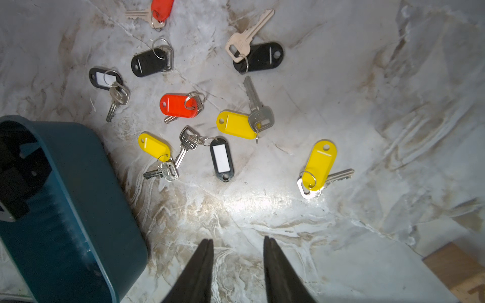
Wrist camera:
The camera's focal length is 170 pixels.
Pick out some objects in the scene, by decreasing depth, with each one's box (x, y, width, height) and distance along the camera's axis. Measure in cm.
teal plastic bin: [0, 116, 147, 187]; 28.3 cm
black plastic part: [89, 67, 34, 23]; 21.3 cm
black key tag: [89, 67, 34, 23]; 21.1 cm
yellow key tag: [138, 133, 33, 29]; 21.1 cm
metal key: [106, 82, 24, 40]; 20.9 cm
metal key: [175, 126, 25, 43]; 20.3 cm
black plastic part: [210, 138, 24, 44]; 19.8 cm
red key tag: [160, 94, 38, 24]; 19.4 cm
black plastic part: [131, 48, 38, 29]; 19.3 cm
black key tag: [210, 138, 24, 44]; 19.2 cm
metal key: [125, 8, 40, 21]; 18.5 cm
yellow key tag: [216, 111, 40, 29]; 18.1 cm
metal key: [244, 76, 31, 58]; 17.4 cm
metal key: [297, 169, 57, 30]; 16.7 cm
yellow key tag: [302, 140, 35, 51]; 16.7 cm
metal key: [225, 9, 49, 54]; 16.4 cm
black plastic part: [233, 42, 51, 32]; 16.1 cm

